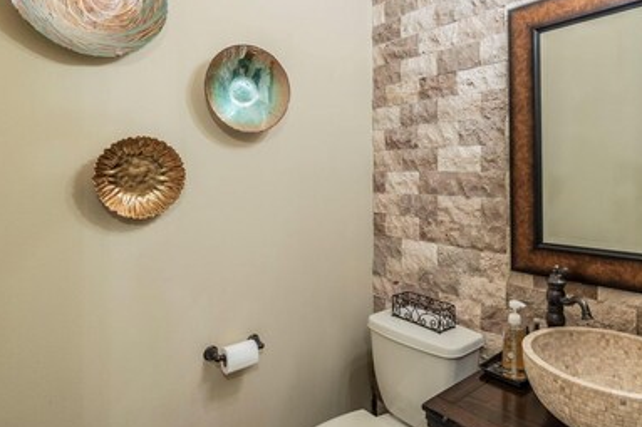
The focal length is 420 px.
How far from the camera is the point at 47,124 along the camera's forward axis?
4.21 feet

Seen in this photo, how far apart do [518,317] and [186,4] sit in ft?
4.95

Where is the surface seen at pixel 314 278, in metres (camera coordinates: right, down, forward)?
(-0.01, 0.27, 1.85)

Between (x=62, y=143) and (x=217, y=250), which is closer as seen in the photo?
(x=62, y=143)

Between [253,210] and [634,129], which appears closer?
[634,129]

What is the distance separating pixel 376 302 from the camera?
2.05 meters

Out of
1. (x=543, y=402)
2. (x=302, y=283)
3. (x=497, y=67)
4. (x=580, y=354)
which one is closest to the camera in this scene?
(x=543, y=402)

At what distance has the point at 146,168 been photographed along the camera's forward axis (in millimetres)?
1432

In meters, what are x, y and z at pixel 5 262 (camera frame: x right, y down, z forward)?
(-0.85, 0.12, 1.27)

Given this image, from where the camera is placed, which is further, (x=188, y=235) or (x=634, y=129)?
(x=188, y=235)

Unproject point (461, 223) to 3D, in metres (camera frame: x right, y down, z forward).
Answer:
(0.57, 0.03, 1.62)

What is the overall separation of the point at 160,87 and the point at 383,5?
1083 mm

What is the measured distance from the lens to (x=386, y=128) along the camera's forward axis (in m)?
1.91

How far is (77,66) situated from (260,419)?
1.41 metres

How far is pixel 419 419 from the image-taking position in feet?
5.13

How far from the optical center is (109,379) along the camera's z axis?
145cm

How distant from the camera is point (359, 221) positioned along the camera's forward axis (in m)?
1.99

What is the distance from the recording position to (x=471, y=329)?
1.61 m

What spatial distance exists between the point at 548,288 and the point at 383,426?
2.70ft

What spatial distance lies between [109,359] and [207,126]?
0.81 metres

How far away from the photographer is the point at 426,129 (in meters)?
1.71

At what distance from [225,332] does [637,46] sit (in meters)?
1.66

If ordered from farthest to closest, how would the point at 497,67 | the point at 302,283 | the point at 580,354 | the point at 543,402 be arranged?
the point at 302,283 > the point at 497,67 > the point at 580,354 > the point at 543,402
